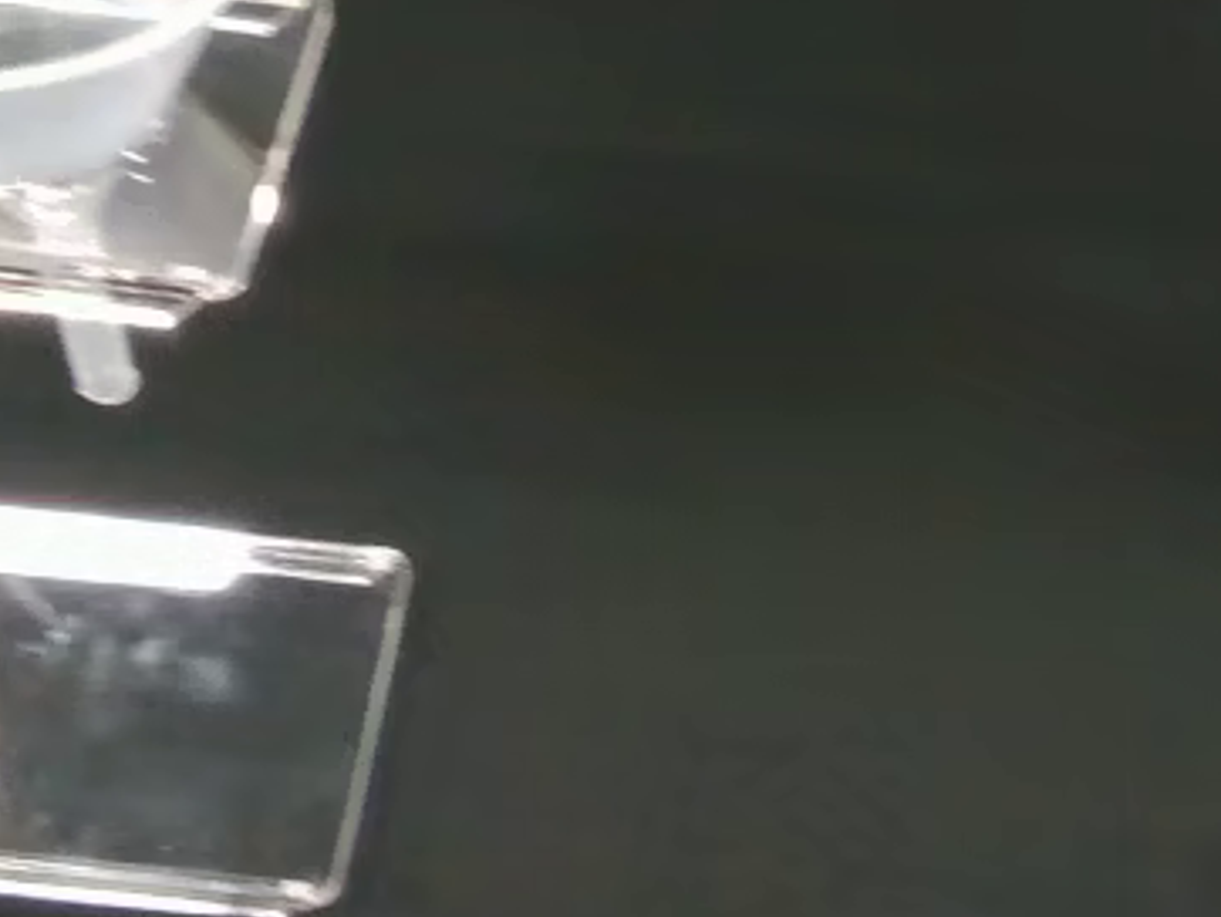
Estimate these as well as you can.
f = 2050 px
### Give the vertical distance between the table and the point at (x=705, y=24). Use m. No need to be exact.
approx. 0.00 meters

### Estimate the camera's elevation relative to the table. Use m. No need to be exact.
approx. 0.41 meters

